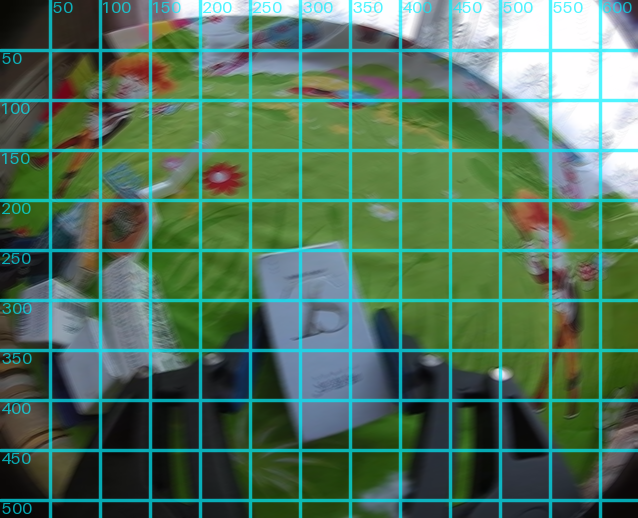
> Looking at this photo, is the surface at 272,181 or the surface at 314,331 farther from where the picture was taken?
Comparing the surface at 314,331 and the surface at 272,181, the more distant object is the surface at 272,181.
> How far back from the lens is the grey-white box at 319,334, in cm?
The estimated depth of the grey-white box at 319,334 from the camera is 9.1 cm.
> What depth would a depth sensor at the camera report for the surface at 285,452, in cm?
Looking through the camera, the surface at 285,452 is about 9.4 cm away.
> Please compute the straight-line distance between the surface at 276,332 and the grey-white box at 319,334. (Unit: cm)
Going straight from the surface at 276,332 to the grey-white box at 319,334 covers 1.7 cm.
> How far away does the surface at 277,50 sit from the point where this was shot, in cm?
From where the picture was taken, the surface at 277,50 is about 31.8 cm away.
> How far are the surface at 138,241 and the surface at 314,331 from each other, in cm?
From the surface at 138,241 to the surface at 314,331 it is 12.7 cm.
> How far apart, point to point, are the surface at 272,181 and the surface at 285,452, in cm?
Between the surface at 272,181 and the surface at 285,452, the distance is 18.1 cm.
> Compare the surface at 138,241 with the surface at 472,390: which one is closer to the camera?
Depth-wise, of the surface at 138,241 and the surface at 472,390, the nearer is the surface at 472,390.
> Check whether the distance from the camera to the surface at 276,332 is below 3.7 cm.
no
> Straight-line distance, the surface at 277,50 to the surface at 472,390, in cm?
A straight line from the surface at 277,50 to the surface at 472,390 would be 48.3 cm long.
